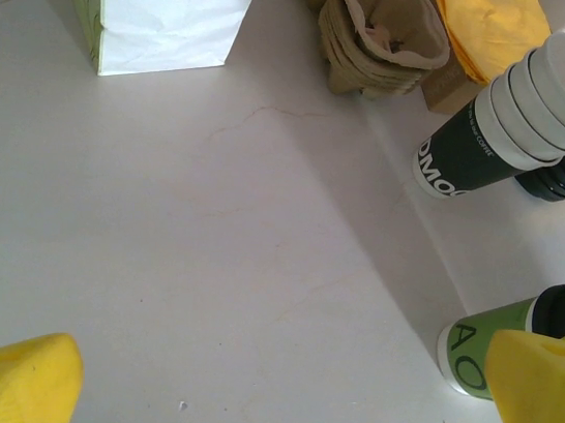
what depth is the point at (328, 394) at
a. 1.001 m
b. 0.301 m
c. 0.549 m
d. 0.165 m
b
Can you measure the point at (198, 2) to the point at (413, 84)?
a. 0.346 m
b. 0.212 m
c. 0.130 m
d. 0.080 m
b
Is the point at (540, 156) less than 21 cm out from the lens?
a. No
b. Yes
a
